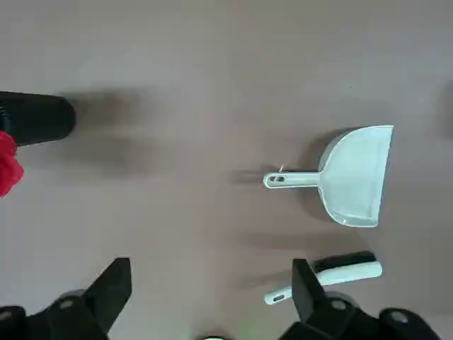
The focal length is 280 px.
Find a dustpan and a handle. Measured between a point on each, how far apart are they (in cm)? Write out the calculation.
Dustpan: pixel (348, 180), depth ≈ 62.2 cm
Handle: pixel (274, 180), depth ≈ 58.4 cm
Offset across the image ≈ 17.6 cm
Depth offset = 62.2 - 58.4 = 3.8 cm
Total distance = √(offset across the image² + depth offset²) = √(17.6² + 3.8²) = 18.0 cm
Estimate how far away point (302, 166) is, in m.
0.626
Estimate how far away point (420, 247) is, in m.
0.664
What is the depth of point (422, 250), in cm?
66.5
